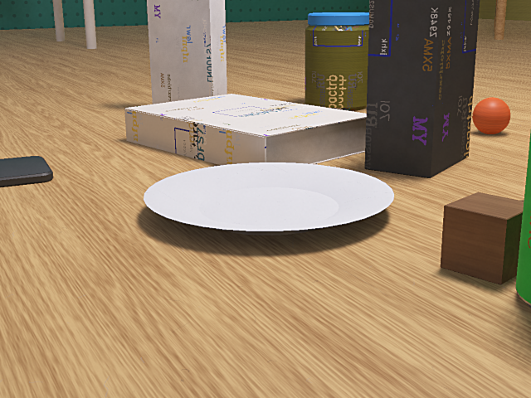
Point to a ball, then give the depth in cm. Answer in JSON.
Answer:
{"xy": [491, 115], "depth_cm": 75.4}

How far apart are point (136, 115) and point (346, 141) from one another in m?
0.221

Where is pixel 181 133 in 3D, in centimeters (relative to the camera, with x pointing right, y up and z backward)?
(-8.1, 6.3, -68.7)

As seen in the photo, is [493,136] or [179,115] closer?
[179,115]

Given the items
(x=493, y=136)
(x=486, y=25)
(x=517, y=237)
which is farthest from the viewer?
(x=486, y=25)

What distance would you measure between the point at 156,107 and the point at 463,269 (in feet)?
1.460

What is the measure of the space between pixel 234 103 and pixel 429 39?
0.873 feet

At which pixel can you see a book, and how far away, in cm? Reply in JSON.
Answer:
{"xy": [247, 130], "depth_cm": 62.5}

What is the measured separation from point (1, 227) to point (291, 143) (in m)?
0.257

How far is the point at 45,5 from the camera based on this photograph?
10.295 feet

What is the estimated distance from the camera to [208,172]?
57.2cm

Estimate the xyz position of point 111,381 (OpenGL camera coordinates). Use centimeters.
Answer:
(-6.3, -7.5, -29.2)

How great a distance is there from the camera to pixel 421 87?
1.913 feet

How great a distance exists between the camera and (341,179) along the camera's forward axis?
1.813ft

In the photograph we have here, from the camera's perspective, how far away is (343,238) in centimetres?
45.7

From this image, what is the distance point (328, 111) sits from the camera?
2.359 feet

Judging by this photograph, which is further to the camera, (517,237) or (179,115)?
(179,115)

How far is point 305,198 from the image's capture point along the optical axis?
1.741 ft

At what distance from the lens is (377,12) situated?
1.933 feet
